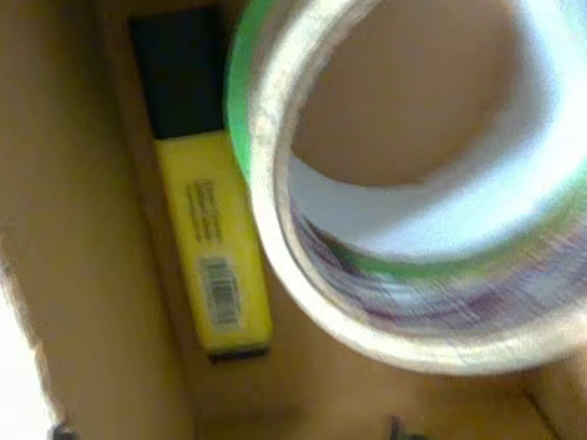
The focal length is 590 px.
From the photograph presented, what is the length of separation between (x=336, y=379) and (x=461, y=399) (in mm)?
47

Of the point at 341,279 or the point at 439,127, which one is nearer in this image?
the point at 341,279

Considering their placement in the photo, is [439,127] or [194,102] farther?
[439,127]

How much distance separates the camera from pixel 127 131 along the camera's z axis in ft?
0.583

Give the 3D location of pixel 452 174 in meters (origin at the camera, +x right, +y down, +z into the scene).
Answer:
(0.048, -0.014, 0.184)

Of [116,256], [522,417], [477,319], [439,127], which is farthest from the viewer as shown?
[522,417]

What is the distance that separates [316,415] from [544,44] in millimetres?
143

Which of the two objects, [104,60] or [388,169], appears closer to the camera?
[104,60]

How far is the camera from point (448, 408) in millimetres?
217

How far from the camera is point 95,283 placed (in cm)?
13.8

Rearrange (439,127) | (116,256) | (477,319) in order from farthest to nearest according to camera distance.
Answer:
(439,127) → (116,256) → (477,319)

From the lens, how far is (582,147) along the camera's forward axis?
0.149m

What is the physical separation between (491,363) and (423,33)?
0.316ft

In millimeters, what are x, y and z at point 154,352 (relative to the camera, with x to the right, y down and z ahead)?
(-43, 41, 179)

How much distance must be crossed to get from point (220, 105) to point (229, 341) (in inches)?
3.15

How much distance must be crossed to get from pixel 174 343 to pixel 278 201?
3.98 inches

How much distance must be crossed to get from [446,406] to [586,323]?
10.3 cm

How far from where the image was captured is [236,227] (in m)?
0.179

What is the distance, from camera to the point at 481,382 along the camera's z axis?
0.719 ft

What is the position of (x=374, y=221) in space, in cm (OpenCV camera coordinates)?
(2.3, 0.1, 17.7)

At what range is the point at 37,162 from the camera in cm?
11.7

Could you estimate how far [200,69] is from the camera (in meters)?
0.159

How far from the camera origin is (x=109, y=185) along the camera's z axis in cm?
15.8
